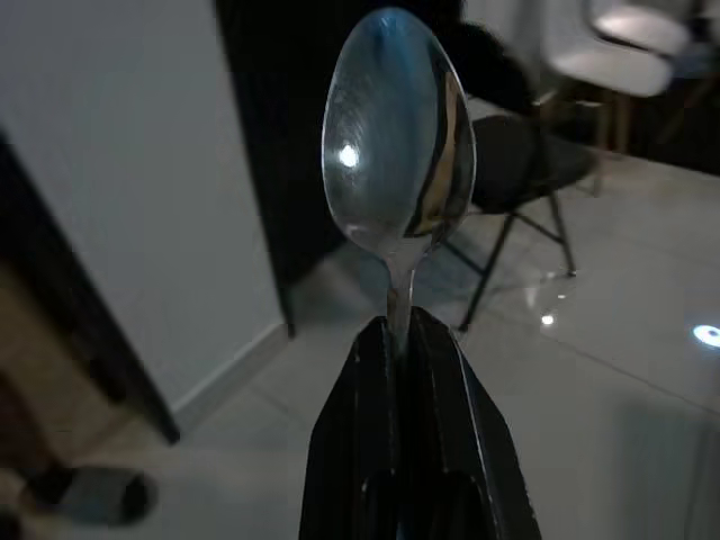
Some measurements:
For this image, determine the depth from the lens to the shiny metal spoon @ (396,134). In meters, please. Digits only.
0.114

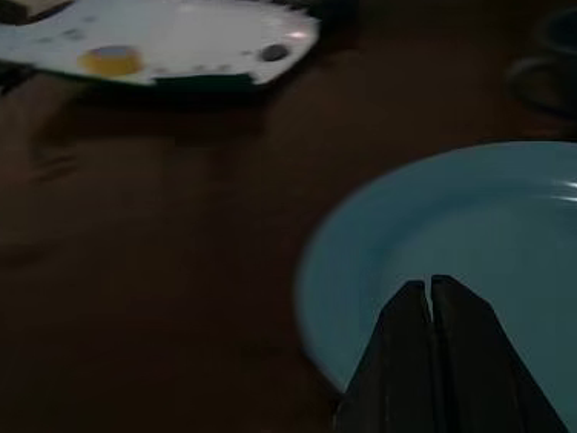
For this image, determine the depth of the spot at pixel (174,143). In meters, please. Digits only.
0.444

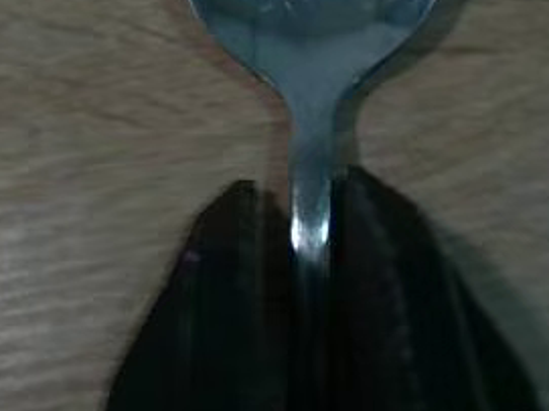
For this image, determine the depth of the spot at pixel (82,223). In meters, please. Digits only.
0.115

